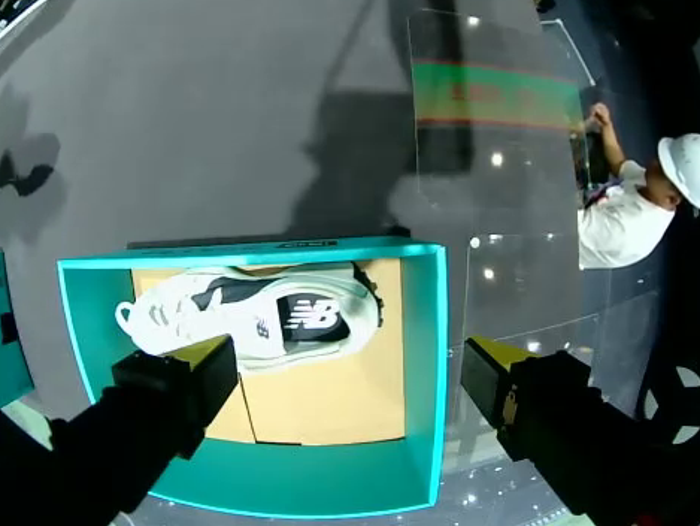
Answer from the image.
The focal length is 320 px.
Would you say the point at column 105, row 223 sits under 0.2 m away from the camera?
No.
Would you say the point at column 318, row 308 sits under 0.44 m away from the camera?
Yes.
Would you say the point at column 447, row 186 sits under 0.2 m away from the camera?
No.
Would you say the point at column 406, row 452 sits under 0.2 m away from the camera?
No.
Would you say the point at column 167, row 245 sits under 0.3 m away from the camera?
No.
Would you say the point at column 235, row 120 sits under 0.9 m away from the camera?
Yes.
